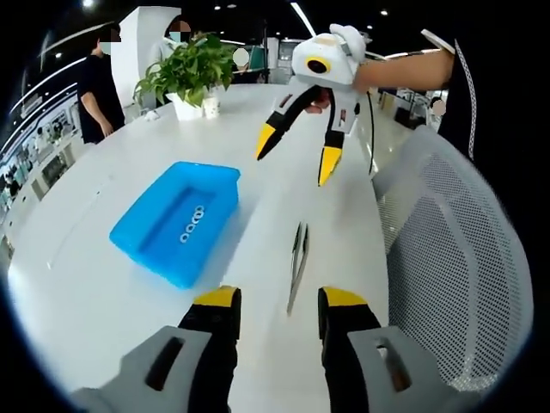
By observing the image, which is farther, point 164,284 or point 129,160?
point 129,160

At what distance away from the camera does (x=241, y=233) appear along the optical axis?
23.0 centimetres

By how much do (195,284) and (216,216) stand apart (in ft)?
0.275

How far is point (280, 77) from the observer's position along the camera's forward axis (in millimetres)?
3756

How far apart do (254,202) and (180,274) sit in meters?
0.157

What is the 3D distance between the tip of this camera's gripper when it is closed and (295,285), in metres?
0.074

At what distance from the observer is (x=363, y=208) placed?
27.4 centimetres

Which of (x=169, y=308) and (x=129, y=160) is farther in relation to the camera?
(x=129, y=160)

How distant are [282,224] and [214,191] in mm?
118

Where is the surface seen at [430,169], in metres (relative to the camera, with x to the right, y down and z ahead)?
(0.247, -0.062, 0.214)

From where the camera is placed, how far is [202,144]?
420 millimetres

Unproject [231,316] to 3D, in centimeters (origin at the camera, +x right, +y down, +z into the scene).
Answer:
(-2.3, 5.4, 7.6)

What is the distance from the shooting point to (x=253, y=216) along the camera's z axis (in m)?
0.253

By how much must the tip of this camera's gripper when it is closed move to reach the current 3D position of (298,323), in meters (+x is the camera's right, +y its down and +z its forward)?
(0.017, 0.056, 0.037)

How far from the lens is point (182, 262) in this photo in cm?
14.6

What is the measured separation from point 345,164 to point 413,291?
0.938 ft

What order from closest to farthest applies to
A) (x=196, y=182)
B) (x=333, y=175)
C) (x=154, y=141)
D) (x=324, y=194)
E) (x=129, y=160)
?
1. (x=196, y=182)
2. (x=324, y=194)
3. (x=333, y=175)
4. (x=129, y=160)
5. (x=154, y=141)

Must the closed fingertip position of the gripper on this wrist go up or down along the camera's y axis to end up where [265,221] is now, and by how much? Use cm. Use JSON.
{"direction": "up", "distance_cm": 3.9}

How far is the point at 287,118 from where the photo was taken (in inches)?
8.49

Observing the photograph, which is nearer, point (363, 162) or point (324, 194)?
point (324, 194)

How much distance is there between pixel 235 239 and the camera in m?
0.222

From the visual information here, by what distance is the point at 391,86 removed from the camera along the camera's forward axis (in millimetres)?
207

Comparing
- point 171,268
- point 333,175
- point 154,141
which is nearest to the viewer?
point 171,268

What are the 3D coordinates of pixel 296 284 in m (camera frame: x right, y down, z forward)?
(0.019, 0.084, 0.184)

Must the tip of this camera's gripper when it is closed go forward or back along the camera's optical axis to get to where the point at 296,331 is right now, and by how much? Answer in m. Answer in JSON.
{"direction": "forward", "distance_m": 0.031}

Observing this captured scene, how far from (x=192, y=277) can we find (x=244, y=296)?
0.195ft

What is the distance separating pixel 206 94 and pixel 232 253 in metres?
0.565
